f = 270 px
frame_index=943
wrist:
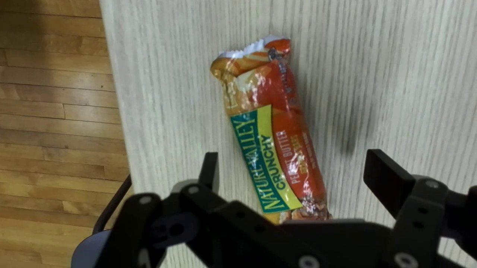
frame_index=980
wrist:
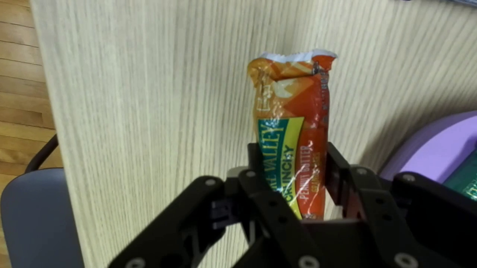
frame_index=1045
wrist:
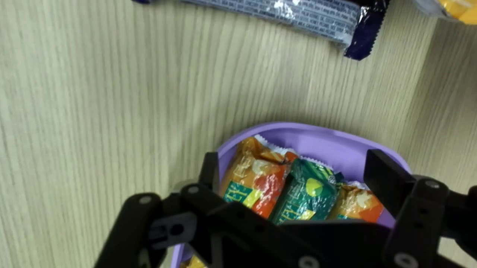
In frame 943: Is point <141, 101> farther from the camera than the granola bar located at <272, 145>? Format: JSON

{"result": true}

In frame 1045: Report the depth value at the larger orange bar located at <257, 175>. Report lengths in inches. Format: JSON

{"result_in": 7.4}

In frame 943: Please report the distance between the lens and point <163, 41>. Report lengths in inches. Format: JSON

{"result_in": 6.5}

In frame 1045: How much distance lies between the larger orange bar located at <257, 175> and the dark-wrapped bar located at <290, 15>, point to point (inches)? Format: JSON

{"result_in": 4.1}

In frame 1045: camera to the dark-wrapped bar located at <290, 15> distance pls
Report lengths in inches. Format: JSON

{"result_in": 6.6}

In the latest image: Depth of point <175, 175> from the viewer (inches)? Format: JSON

{"result_in": 8.2}

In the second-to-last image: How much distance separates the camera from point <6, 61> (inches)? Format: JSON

{"result_in": 39.8}

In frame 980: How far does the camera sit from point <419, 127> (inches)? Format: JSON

{"result_in": 9.1}

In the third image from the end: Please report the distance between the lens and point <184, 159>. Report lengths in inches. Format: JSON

{"result_in": 7.4}

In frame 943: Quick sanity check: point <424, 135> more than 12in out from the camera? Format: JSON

{"result": false}

